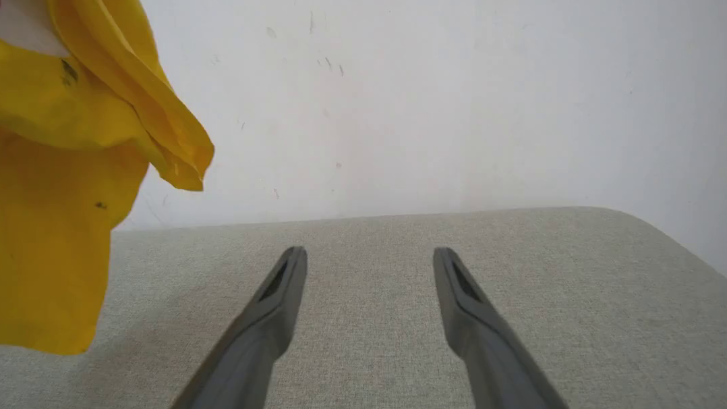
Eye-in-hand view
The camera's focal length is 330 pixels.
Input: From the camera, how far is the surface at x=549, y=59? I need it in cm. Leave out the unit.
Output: 48.4
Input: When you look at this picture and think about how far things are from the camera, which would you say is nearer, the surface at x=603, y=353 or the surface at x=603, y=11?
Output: surface at x=603, y=353
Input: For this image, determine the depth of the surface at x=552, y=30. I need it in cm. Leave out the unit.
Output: 46.7
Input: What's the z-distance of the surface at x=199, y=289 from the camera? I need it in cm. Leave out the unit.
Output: 34.1
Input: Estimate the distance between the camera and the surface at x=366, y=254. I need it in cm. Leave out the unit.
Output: 37.8
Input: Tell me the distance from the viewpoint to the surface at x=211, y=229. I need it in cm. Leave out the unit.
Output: 49.2
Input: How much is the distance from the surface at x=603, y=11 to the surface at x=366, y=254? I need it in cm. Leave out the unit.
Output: 46.9
